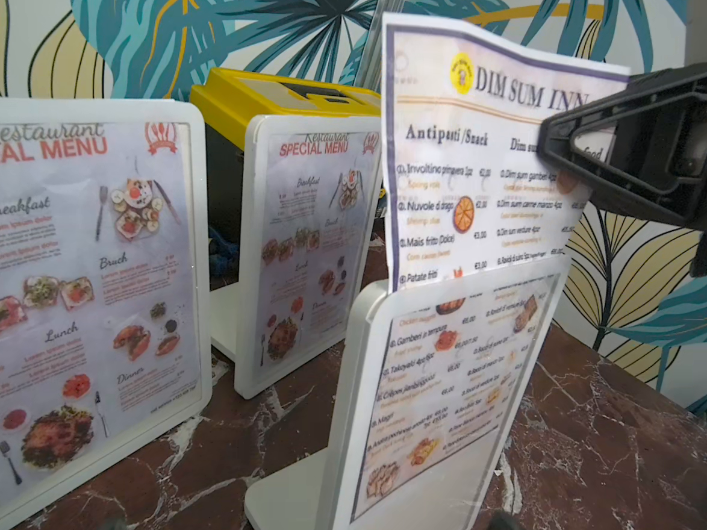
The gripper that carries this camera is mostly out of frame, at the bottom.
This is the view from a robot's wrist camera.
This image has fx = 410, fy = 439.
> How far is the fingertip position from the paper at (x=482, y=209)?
Measured at the fingertips, my distance to the paper at (x=482, y=209) is 135 mm.
